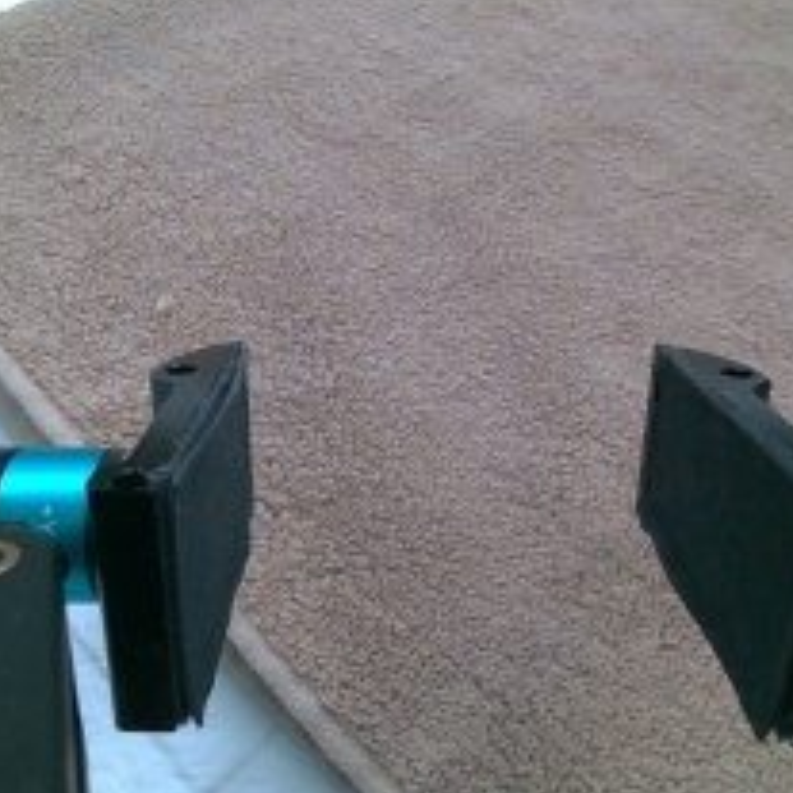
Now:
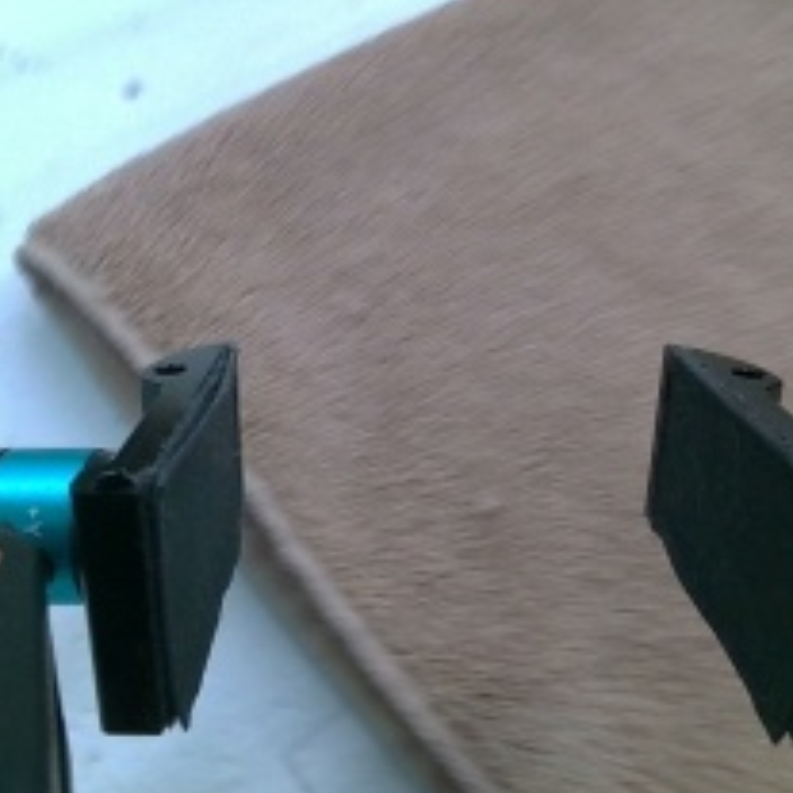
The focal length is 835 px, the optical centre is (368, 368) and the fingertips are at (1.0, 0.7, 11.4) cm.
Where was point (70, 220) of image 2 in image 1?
out of view
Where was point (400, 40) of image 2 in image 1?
out of view
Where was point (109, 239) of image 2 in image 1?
out of view
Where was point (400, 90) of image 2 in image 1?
[132, 1]
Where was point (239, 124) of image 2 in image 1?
out of view
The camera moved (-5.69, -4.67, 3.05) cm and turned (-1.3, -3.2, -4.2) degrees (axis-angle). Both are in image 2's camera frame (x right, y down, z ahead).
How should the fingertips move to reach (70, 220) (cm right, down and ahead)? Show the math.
Same point in image 1: out of view, so can't triangulate
Estimated depth ≈ 18.8 cm
Right of the camera = (x - centre x) × depth / focal length = (70 - 368) × 18.8 / 835 = -6.7 cm
Down from the camera = (y - centre y) × depth / focal length = (220 - 368) × 18.8 / 835 = -3.3 cm
Offset = (right, down, depth) - fingertips = (-6.7, -3.3, 18.8) - (1.0, 0.7, 11.4) = (-7.7, -4.0, 7.4) cm
Would the fingertips close on that exact spot? no
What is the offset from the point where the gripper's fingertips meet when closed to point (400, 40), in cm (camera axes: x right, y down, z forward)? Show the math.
Same point in image 1: out of view, so can't triangulate
Estimated depth ≈ 23.1 cm
Right of the camera = (x - centre x) × depth / focal length = (400 - 368) × 23.1 / 835 = 0.9 cm
Down from the camera = (y - centre y) × depth / focal length = (40 - 368) × 23.1 / 835 = -9.1 cm
Offset = (right, down, depth) - fingertips = (0.9, -9.1, 23.1) - (1.0, 0.7, 11.4) = (-0.1, -9.8, 11.7) cm
Would the fingertips close on that exact spot? no
